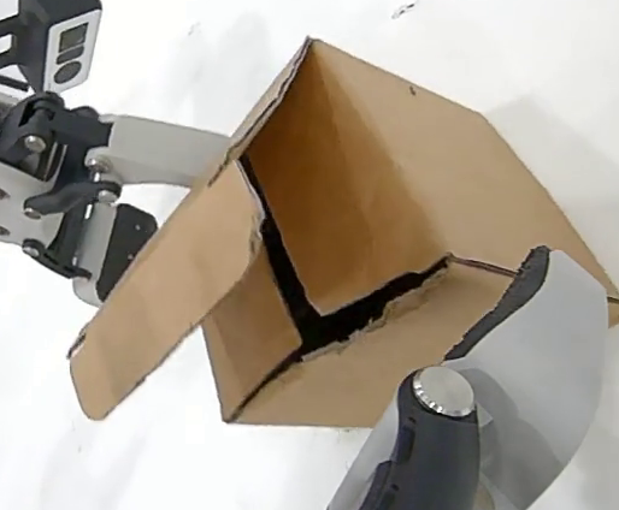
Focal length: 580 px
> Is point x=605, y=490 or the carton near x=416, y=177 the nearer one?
the carton near x=416, y=177
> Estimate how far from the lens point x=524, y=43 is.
about 21.0 cm
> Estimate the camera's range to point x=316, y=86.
about 15.5 cm
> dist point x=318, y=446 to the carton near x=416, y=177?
about 14.4 cm
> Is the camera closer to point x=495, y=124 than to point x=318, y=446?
yep
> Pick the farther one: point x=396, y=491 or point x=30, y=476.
point x=30, y=476
